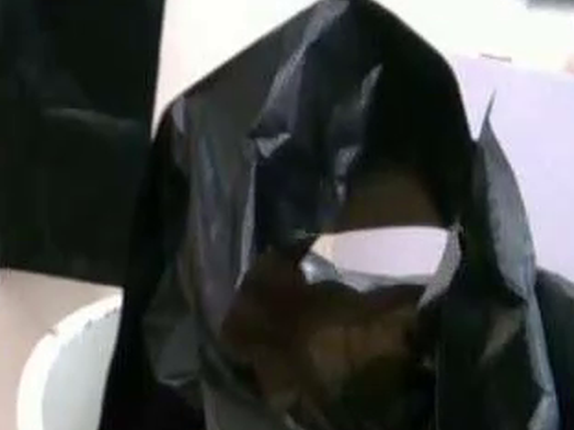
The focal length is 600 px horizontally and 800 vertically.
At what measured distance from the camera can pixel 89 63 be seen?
47.8 centimetres

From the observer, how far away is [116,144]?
0.504 m

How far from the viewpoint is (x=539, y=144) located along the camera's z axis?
808 mm

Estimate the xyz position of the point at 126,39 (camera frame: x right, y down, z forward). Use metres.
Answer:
(-0.135, -0.111, 0.490)

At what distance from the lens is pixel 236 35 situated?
0.713 m

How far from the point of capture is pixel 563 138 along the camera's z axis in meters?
0.791

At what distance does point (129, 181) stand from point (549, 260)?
21.54 inches

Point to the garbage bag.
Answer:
(335, 350)

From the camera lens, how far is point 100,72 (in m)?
0.485

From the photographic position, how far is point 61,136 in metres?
0.481

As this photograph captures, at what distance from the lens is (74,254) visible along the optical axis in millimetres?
520

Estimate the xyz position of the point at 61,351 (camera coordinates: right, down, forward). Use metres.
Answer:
(-0.120, 0.055, 0.302)

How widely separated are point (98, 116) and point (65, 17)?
0.219 ft
